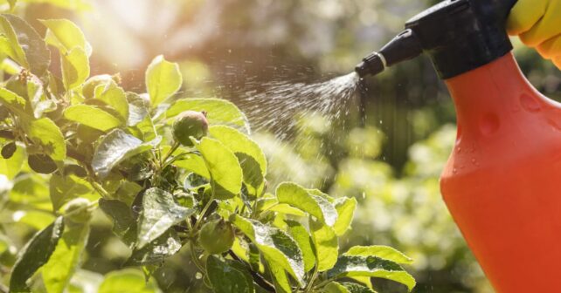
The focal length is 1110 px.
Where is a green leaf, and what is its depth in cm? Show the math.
Position in the image: (212, 112)
Edge pixels: (173, 103), (247, 120)
Span in pixels = sqrt((247 - 173)^2 + (120 - 103)^2) = 76 px
True span ≈ 5.1 cm
Depth = focal length * true span / span in pixels = 1110 * 5.1 / 76 = 74.5 cm
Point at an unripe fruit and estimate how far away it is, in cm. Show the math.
Position in the image: (190, 126)
Edge pixels: (175, 139), (205, 115)
Span in pixels = sqrt((205 - 175)^2 + (139 - 115)^2) = 38 px
True span ≈ 2.3 cm
Depth = focal length * true span / span in pixels = 1110 * 2.3 / 38 = 67.2 cm
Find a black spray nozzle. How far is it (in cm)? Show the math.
Position in the image: (391, 54)
Edge pixels: (356, 72), (418, 39)
Span in pixels = sqrt((418 - 356)^2 + (72 - 39)^2) = 70 px
True span ≈ 5.4 cm
Depth = focal length * true span / span in pixels = 1110 * 5.4 / 70 = 85.6 cm
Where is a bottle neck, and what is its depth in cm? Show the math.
Position in the image: (492, 94)
Edge pixels: (455, 105), (529, 82)
Span in pixels = sqrt((529 - 455)^2 + (105 - 82)^2) = 77 px
True span ≈ 5.7 cm
Depth = focal length * true span / span in pixels = 1110 * 5.7 / 77 = 82.2 cm
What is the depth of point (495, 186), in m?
0.801
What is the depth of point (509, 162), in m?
0.799
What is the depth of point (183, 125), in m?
0.671
